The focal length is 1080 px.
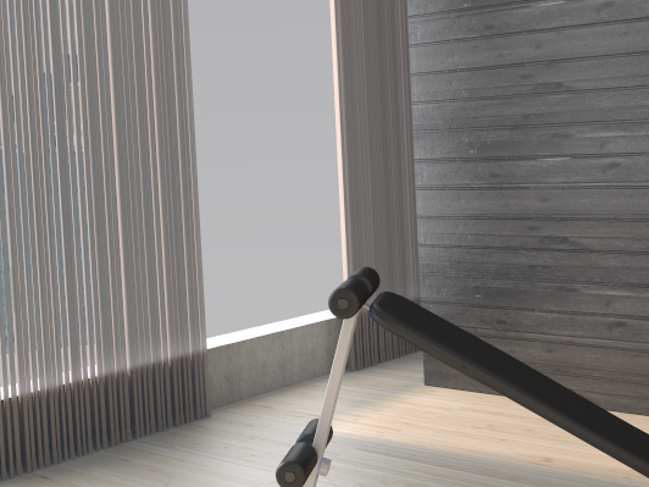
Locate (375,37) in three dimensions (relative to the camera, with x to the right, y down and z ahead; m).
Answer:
(0.25, -1.02, 5.30)

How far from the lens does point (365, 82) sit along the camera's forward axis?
207 inches

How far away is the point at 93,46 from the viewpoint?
401 cm

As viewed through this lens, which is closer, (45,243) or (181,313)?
(45,243)

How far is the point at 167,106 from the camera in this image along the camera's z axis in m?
4.32

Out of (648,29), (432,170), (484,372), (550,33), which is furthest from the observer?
(432,170)

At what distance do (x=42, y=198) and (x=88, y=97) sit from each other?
44 centimetres

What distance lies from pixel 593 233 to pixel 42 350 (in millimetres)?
2143

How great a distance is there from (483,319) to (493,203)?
503mm

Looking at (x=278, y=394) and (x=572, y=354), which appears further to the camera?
(x=278, y=394)

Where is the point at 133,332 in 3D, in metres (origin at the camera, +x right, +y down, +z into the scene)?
(-0.74, 0.35, 4.24)

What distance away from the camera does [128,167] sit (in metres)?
4.21

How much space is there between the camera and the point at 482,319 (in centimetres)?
465

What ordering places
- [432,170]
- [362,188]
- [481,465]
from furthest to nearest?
[362,188] → [432,170] → [481,465]

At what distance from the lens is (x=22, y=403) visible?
12.6 feet

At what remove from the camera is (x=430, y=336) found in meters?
2.81

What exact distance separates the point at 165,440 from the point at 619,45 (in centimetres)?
230

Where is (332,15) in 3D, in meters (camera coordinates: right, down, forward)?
(0.04, -1.08, 5.09)

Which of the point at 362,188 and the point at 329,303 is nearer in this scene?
the point at 329,303

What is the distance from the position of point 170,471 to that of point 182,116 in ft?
4.65

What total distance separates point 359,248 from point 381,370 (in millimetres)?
595

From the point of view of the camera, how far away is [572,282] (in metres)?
4.35

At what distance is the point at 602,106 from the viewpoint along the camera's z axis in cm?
417
